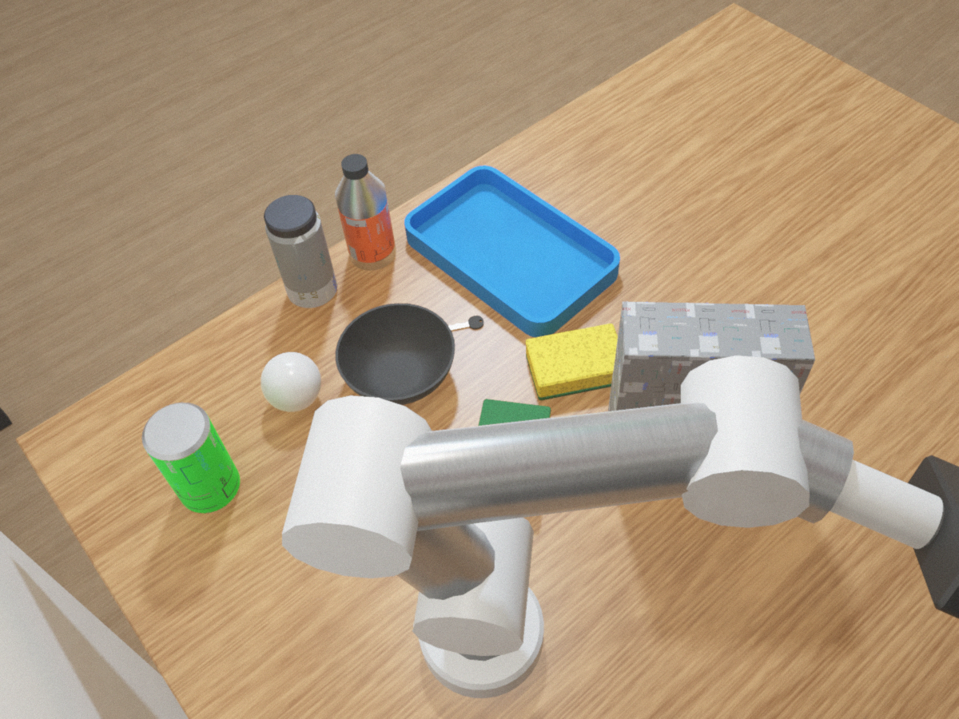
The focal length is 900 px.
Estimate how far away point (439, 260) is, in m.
1.13
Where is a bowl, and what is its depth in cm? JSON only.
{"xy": [395, 352], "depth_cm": 106.1}
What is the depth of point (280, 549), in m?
0.93
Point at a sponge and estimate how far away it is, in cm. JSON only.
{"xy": [572, 361], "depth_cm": 100.9}
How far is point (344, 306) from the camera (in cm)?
111.2
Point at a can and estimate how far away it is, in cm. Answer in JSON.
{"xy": [191, 457], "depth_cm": 86.4}
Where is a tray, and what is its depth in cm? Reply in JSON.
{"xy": [512, 250], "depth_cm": 114.9}
